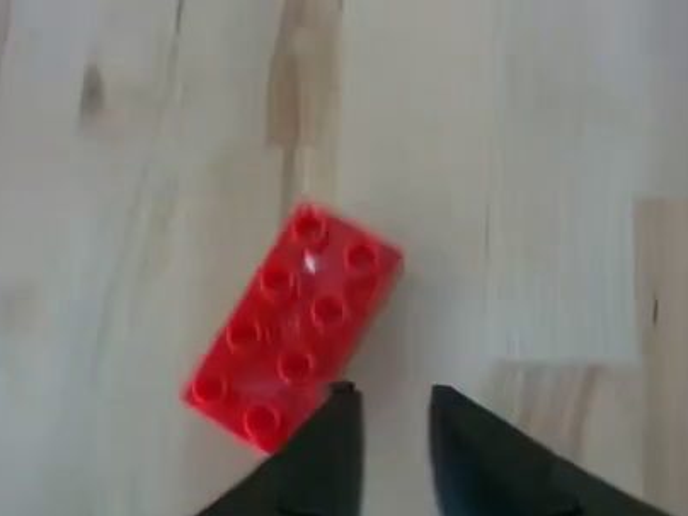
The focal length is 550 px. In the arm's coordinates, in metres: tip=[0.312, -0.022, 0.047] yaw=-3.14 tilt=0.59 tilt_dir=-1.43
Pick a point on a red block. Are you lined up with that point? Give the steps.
Red block: at (293, 324)
Spot straight below the gripper: (400, 419)
Error right in the picture ≈ -0.026 m
Error up in the picture ≈ 0.023 m
Picture right, in the arm's axes = (cos(yaw), sin(yaw)) = (cos(-3.14), sin(-3.14)) = (-1.000, -0.002)
Picture up, in the arm's axes = (-sin(yaw), cos(yaw)) = (0.002, -1.000)
Move = error right × picture right + error up × picture up = -0.026 × (-1.000, -0.002) + 0.023 × (0.002, -1.000) = (0.026, -0.023) m
Goal = tip + move = (0.312, -0.022) + (0.026, -0.023) = (0.338, -0.045) m
Distance to move = √(0.026² + (-0.023)²) = 0.035 m
Lined up (within 0.02 m)? 0.035 ≥ 0.02, so no
